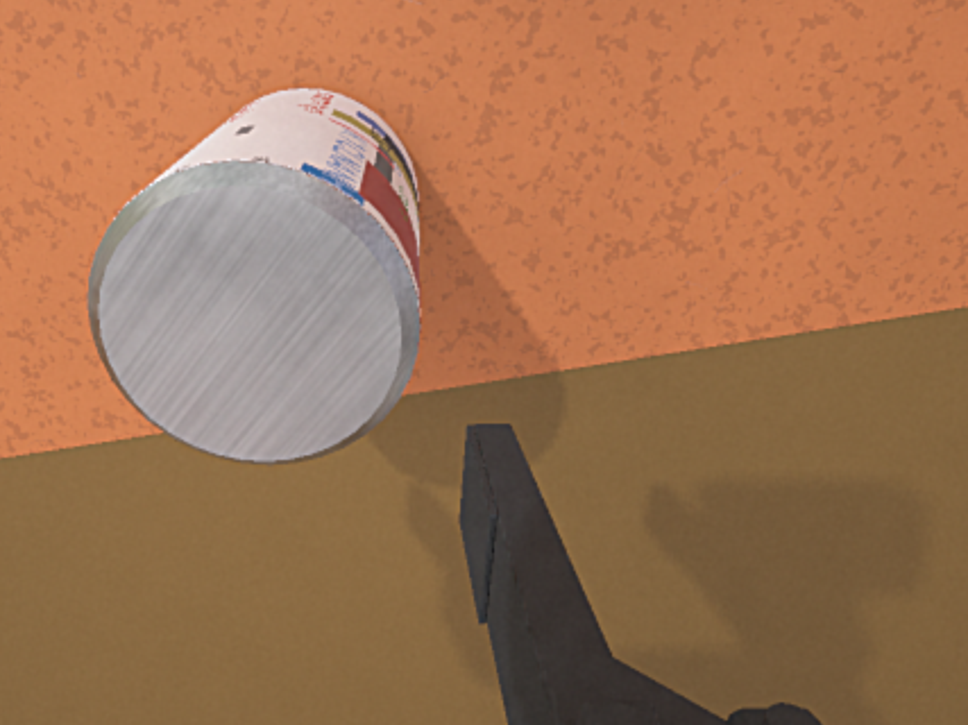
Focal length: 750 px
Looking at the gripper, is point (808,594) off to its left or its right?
Right

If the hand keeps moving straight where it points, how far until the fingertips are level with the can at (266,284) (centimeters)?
4.7 centimeters

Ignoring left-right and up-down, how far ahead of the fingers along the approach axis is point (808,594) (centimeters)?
15.2 centimeters

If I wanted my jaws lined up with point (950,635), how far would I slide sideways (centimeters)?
29.3 centimeters to the right

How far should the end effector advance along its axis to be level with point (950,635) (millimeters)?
149 millimeters

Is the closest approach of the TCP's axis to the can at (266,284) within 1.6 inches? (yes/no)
Yes

